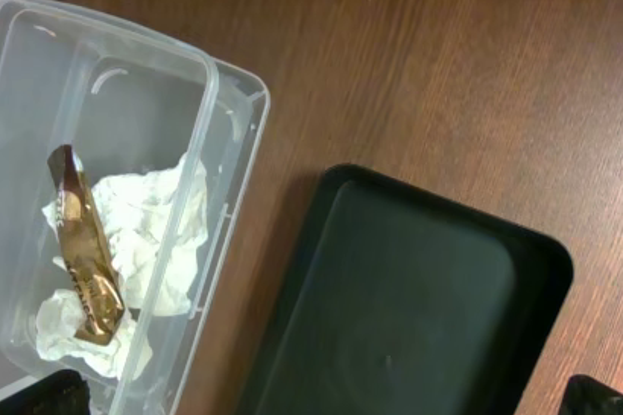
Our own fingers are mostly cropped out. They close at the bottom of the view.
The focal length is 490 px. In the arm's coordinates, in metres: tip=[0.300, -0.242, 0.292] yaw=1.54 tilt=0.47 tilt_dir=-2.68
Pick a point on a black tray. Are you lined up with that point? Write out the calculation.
Black tray: at (424, 289)
Where the gripper would land: (411, 257)
Error right in the picture: about 0.011 m
Error up in the picture: about -0.025 m
Picture right, in the arm's axes = (cos(yaw), sin(yaw)) = (cos(1.54), sin(1.54)) = (0.031, 1.000)
Picture up, in the arm's axes = (-sin(yaw), cos(yaw)) = (-1.000, 0.031)
Move = error right * picture right + error up * picture up = 0.011 * (0.031, 1.000) + (-0.025) * (-1.000, 0.031) = (0.025, 0.010) m
Goal = tip + move = (0.300, -0.242) + (0.025, 0.010) = (0.325, -0.232) m
Length of the move = sqrt(0.025^2 + 0.010^2) = 0.027 m
Lined up (within 0.02 m)? 0.027 >= 0.02, so no
